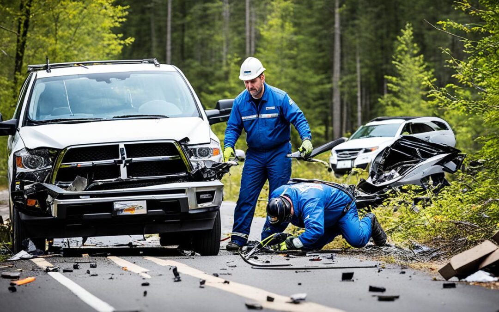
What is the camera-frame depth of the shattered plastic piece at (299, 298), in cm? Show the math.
Edges: (289, 299), (306, 296)
True size across the line of sight ≈ 12.5 cm
Apparent size = sqrt((306 - 289)^2 + (299 - 296)^2) = 17 px
Focal length ≈ 1330 px
Distance = focal length * true size / apparent size = 1330 * 12.5 / 17 = 977.9 cm
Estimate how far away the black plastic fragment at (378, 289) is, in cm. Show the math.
Edges: (368, 288), (386, 290)
True size across the line of sight ≈ 13.5 cm
Apparent size = sqrt((386 - 368)^2 + (290 - 288)^2) = 18 px
Distance = focal length * true size / apparent size = 1330 * 13.5 / 18 = 997.5 cm
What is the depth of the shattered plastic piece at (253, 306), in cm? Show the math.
Edges: (244, 305), (262, 306)
True size across the line of sight ≈ 12.4 cm
Apparent size = sqrt((262 - 244)^2 + (306 - 305)^2) = 18 px
Distance = focal length * true size / apparent size = 1330 * 12.4 / 18 = 916.2 cm
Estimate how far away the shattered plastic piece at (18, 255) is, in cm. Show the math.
Edges: (6, 260), (33, 256)
True size across the line of sight ≈ 29.4 cm
Apparent size = sqrt((33 - 6)^2 + (260 - 256)^2) = 27 px
Distance = focal length * true size / apparent size = 1330 * 29.4 / 27 = 1448.2 cm
